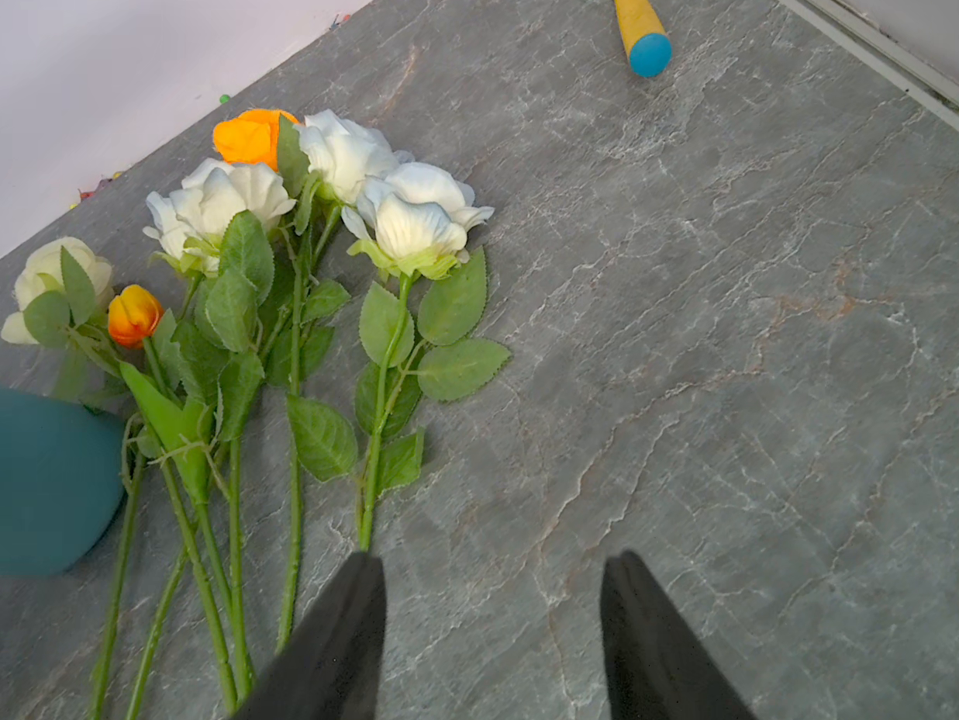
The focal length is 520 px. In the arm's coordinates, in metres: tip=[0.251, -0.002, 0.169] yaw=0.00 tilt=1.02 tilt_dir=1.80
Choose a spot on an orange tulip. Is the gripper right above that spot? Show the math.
Orange tulip: pixel (135, 313)
Where the gripper would land: (616, 602)
Offset right in the image ~ -0.295 m
Offset up in the image ~ 0.156 m
Image right, in the arm's axes = (cos(yaw), sin(yaw)) = (cos(0.00), sin(0.00)) = (1.000, 0.000)
Image up, in the arm's axes = (-sin(yaw), cos(yaw)) = (0.000, 1.000)
Move = offset right * image right + offset up * image up = -0.295 * (1.000, 0.000) + 0.156 * (0.000, 1.000) = (-0.295, 0.156) m
Goal = tip + move = (0.251, -0.002) + (-0.295, 0.156) = (-0.044, 0.154) m
Distance to move = sqrt((-0.295)**2 + 0.156**2) = 0.334 m
Lined up (within 0.02 m)? 0.334 >= 0.02, so no
